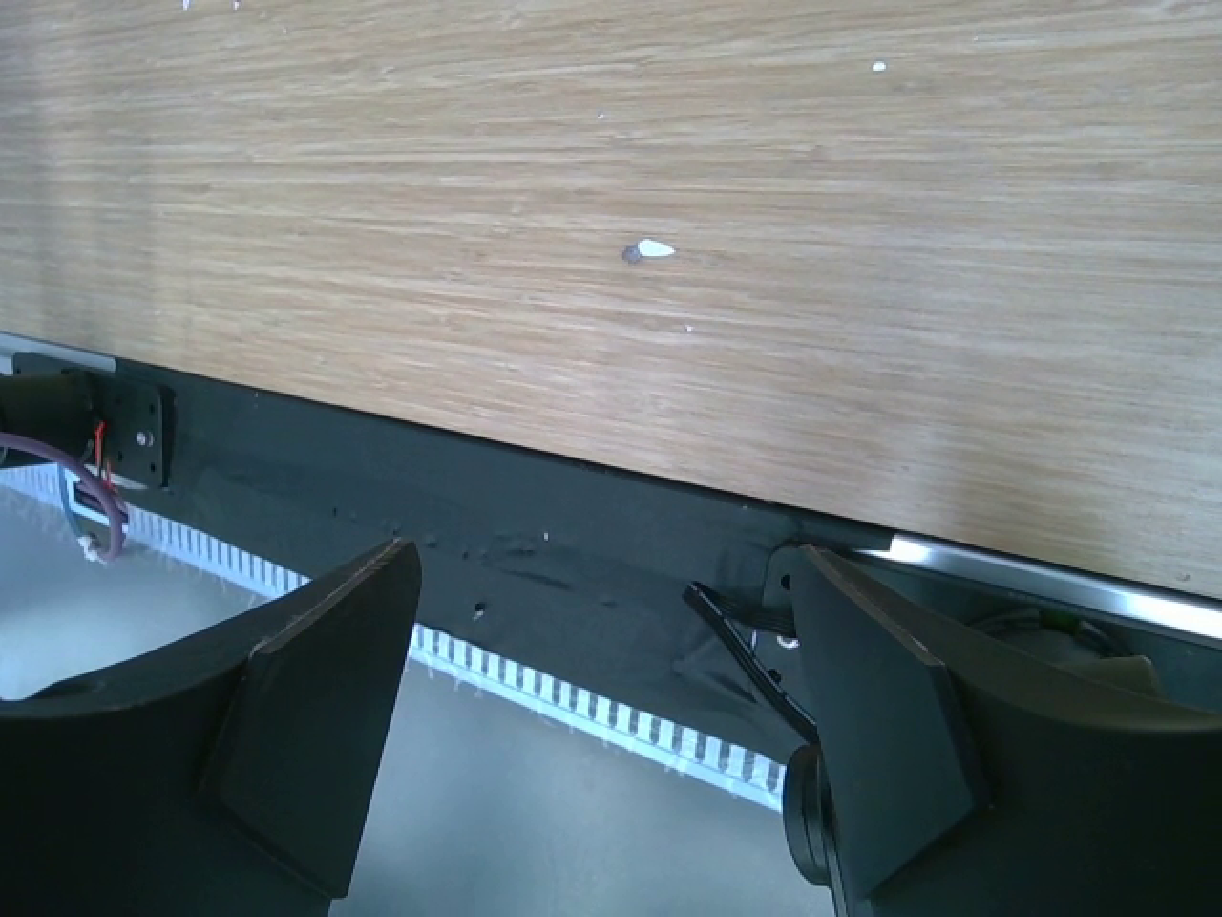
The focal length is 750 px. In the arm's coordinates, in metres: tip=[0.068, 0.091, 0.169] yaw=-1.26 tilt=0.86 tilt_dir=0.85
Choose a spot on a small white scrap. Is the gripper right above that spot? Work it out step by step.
Small white scrap: pixel (652, 249)
Going straight down, the gripper lands at: (821, 448)
Gap right in the image ≈ -0.073 m
Gap up in the image ≈ 0.077 m
Image right, in the arm's axes = (cos(yaw), sin(yaw)) = (cos(-1.26), sin(-1.26)) = (0.306, -0.952)
Image up, in the arm's axes = (-sin(yaw), cos(yaw)) = (0.952, 0.306)
Move = gap right * image right + gap up * image up = -0.073 * (0.306, -0.952) + 0.077 * (0.952, 0.306) = (0.051, 0.093) m
Goal = tip + move = (0.068, 0.091) + (0.051, 0.093) = (0.119, 0.184) m
Length of the move = sqrt(0.051^2 + 0.093^2) = 0.106 m
Lined up (within 0.02 m)? 0.106 >= 0.02, so no
